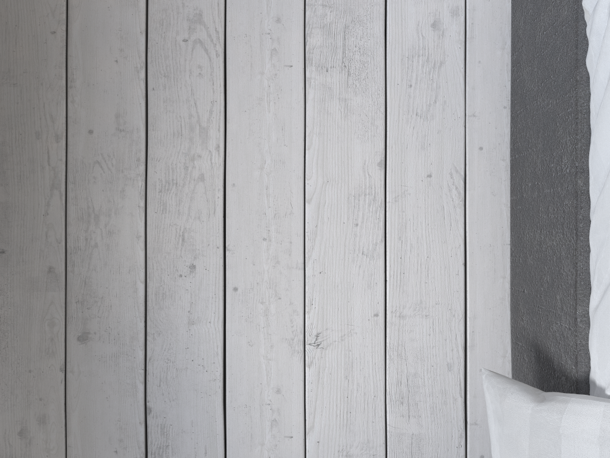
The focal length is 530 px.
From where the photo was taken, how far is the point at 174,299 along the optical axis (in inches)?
45.0

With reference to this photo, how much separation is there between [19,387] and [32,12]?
2.66 ft

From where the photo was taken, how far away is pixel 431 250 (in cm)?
114

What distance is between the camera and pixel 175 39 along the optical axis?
3.76ft

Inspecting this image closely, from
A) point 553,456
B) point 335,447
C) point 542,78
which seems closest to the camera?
point 553,456

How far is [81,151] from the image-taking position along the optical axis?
1145 mm

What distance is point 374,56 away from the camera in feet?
3.76

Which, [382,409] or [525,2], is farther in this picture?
[382,409]

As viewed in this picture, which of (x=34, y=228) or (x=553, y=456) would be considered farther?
(x=34, y=228)

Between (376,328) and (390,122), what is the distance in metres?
0.45

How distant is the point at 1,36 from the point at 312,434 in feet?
3.59

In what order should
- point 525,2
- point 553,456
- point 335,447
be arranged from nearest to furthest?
point 553,456 < point 525,2 < point 335,447

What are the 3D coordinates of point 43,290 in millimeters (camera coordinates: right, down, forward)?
(-567, 136, 1143)

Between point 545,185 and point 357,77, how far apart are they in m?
0.45

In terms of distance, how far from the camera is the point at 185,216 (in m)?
1.14

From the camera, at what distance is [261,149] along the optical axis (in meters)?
1.14

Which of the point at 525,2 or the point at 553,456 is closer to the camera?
the point at 553,456

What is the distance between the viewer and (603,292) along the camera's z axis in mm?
770

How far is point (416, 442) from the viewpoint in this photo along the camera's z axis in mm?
1142

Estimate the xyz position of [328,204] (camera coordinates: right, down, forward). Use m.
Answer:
(0.05, -0.05, 1.14)

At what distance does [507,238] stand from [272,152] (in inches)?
21.3

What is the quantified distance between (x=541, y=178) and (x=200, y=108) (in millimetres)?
702

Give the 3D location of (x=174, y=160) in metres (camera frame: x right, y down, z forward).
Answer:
(-0.28, -0.14, 1.15)
